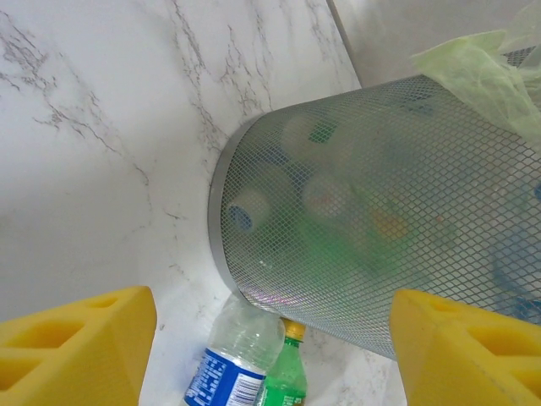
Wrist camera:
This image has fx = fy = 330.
Looking through the camera, the pale-green liner bag seen at (473,71) is about 17.7 centimetres away.
Looking through the camera, the point at (33,242) is about 18.9 centimetres away.
Looking through the camera, the point at (286,177) is about 24.4 centimetres away.
Looking through the camera, the point at (125,338) is about 7.8 centimetres away.
Looking through the camera, the point at (392,39) is about 48.5 centimetres away.
